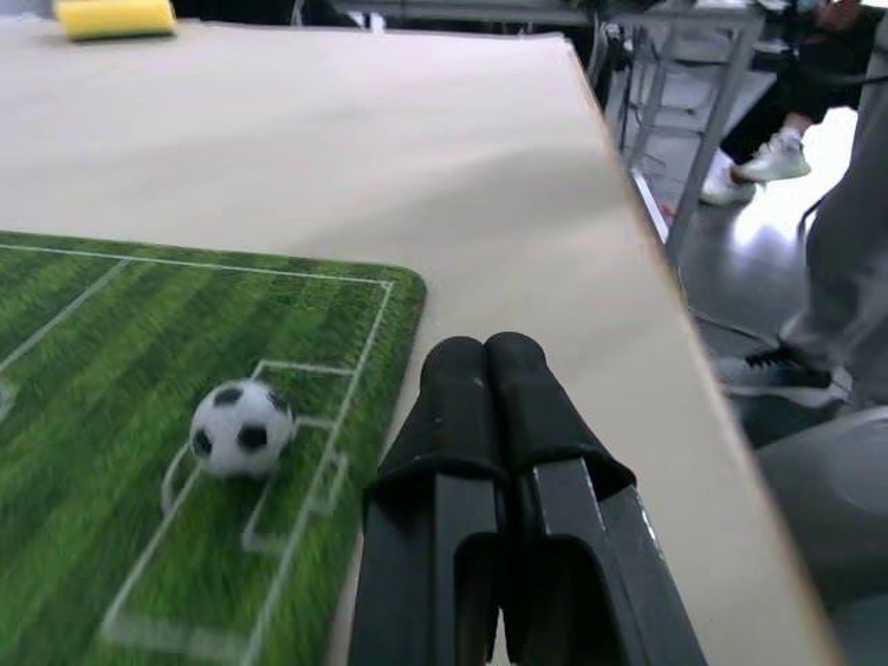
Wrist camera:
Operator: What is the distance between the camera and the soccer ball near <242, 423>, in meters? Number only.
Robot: 0.129
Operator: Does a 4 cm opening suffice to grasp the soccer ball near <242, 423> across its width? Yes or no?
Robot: yes
